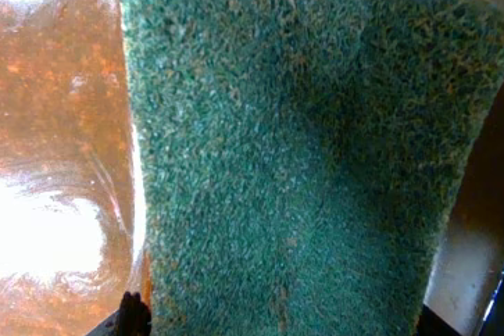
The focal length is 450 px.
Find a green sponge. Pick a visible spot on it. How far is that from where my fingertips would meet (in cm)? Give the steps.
Where the fingertips would meet: pixel (272, 325), depth ~ 9.5 cm
Green sponge: pixel (317, 70), depth ~ 6.7 cm
Ahead = object depth - fingertip depth = 6.7 - 9.5 = -2.8 cm
Right of the fingertips ~ 0.7 cm
Down from the fingertips ~ -4.8 cm
Distance = sqrt(ahead**2 + right**2 + down**2) = sqrt((-2.8)**2 + 0.7**2 + (-4.8)**2) = 5.6 cm
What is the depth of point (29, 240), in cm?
9.8
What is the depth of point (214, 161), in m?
0.071
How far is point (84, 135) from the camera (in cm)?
9.0
